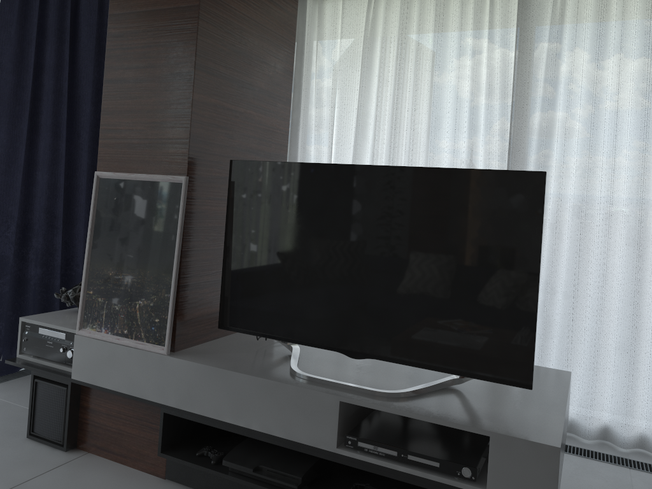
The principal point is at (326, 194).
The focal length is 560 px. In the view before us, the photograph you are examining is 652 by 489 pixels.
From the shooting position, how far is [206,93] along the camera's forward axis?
2.33 meters

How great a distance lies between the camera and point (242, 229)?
230 centimetres

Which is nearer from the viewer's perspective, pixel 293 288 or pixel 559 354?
pixel 293 288

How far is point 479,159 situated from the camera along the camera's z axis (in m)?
3.25

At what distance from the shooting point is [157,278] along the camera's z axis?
225cm

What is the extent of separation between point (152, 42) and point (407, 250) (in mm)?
1359

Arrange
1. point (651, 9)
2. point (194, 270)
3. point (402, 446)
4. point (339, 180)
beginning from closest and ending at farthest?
1. point (402, 446)
2. point (339, 180)
3. point (194, 270)
4. point (651, 9)

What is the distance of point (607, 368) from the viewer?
2.91 meters

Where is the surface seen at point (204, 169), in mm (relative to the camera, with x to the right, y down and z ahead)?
(-507, -102, 2338)

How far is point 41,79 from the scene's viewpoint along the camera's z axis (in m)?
3.48

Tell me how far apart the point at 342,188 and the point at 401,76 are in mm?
1538

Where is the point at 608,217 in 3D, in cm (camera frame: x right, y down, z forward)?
(146, 12, 290)

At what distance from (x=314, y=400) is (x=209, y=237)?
0.85 m

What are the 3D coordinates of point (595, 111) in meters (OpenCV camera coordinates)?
(1.40, -0.43, 2.92)

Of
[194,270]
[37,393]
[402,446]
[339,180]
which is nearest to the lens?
[402,446]

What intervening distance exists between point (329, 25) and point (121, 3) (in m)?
1.57

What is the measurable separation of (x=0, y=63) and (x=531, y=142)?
306 centimetres

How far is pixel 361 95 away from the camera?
3.50 m

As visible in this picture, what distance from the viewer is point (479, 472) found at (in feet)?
5.66

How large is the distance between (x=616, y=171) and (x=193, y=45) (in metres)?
2.18

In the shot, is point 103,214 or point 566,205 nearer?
point 103,214

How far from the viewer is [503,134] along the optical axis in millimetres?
3177

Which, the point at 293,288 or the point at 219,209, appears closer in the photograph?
the point at 293,288
